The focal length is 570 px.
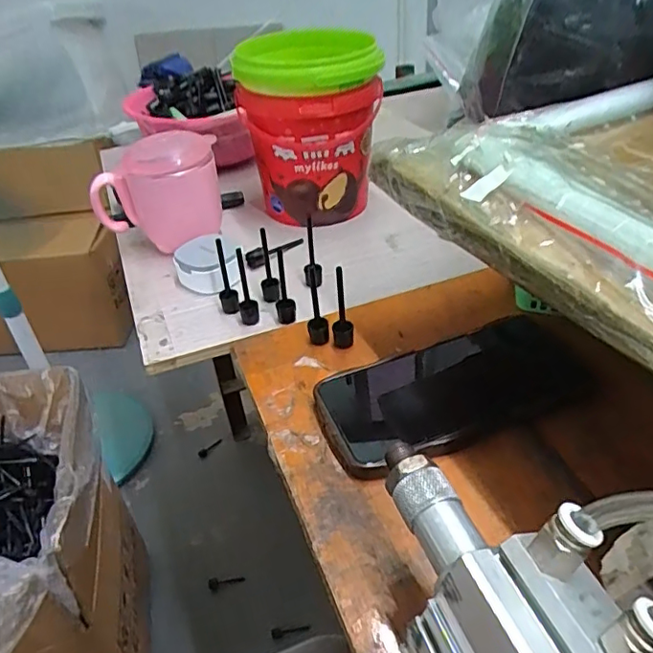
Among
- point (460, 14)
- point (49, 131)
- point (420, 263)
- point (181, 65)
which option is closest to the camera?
point (420, 263)

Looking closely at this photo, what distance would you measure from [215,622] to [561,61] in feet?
3.227

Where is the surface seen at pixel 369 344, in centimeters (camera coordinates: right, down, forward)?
(3.1, 1.3, 41.0)

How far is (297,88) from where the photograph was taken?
18.35 inches

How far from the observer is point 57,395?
81.3 cm

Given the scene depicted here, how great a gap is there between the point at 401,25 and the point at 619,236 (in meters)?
1.650

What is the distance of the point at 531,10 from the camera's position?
0.392 metres

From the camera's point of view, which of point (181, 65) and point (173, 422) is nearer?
point (181, 65)

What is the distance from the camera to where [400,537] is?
0.290m

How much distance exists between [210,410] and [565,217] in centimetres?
118.5

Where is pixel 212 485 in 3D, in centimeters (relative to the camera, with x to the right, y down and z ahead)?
(-23.6, 32.9, 118.0)

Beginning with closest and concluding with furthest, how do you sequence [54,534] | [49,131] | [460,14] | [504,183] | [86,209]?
[504,183] → [54,534] → [460,14] → [49,131] → [86,209]

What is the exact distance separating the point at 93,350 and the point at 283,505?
76.1 cm

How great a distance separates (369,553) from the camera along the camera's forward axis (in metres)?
0.284

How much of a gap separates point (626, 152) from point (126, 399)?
4.258 feet

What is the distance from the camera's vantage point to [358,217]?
1.876 ft

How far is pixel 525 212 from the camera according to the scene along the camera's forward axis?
0.866 feet

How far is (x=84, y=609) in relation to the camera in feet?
2.145

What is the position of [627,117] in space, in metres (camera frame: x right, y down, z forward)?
(0.181, -0.126, 0.344)

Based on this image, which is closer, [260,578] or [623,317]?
[623,317]

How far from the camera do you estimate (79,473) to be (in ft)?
2.241

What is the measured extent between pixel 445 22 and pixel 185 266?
0.435m

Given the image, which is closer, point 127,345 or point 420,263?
point 420,263
